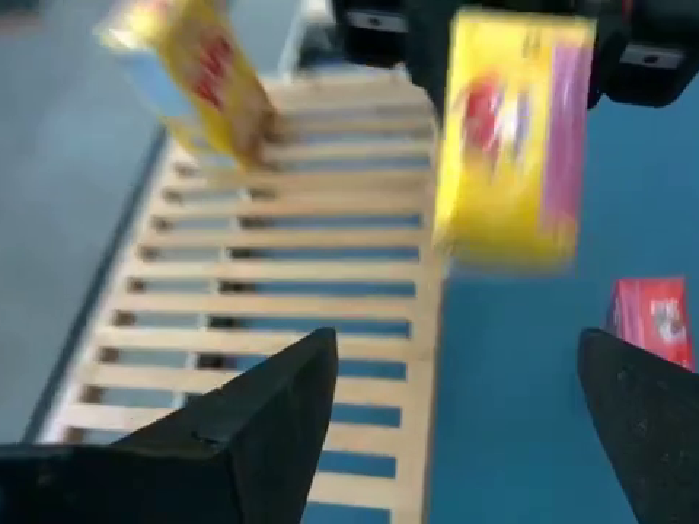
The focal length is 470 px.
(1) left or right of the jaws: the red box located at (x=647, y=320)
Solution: right
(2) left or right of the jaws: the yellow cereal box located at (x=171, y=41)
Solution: left
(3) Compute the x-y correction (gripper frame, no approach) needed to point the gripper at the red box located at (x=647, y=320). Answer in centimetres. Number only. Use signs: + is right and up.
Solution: 14.3, -8.5
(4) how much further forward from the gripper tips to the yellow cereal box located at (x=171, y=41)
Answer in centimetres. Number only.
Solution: 22.3
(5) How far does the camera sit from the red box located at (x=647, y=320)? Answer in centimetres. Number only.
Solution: 31.3
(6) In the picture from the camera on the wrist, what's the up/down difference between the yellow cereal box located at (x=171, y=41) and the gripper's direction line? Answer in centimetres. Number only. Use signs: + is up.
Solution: 8.8
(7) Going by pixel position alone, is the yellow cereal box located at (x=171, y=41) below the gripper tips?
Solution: no
